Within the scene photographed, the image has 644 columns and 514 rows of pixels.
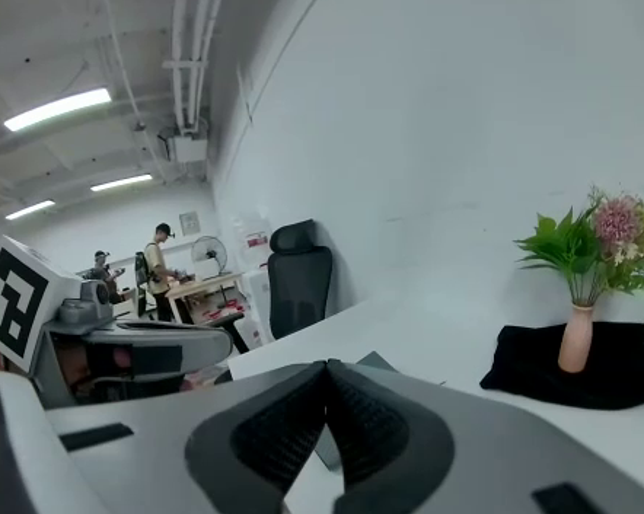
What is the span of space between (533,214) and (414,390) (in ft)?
1.675

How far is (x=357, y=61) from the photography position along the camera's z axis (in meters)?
0.616

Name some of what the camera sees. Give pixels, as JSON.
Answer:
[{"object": "notebook", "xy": [378, 361]}]

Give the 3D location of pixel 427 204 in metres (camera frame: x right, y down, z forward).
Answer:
(0.298, -0.148, 0.575)

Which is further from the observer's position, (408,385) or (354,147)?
(354,147)

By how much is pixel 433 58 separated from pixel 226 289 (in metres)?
4.552

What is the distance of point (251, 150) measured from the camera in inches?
69.36

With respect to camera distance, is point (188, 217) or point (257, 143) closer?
point (257, 143)

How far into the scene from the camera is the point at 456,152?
460 millimetres

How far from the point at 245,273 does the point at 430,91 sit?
1.815 metres

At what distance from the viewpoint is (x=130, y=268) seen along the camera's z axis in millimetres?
3853

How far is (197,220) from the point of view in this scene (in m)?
4.389

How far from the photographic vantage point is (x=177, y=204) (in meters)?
4.256

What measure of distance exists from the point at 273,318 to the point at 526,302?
119.8cm

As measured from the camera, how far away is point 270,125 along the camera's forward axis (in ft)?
4.371

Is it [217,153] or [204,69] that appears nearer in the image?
[204,69]

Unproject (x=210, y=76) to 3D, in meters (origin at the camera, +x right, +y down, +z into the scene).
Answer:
(-1.508, -2.401, 2.265)

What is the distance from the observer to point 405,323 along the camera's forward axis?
2.002ft
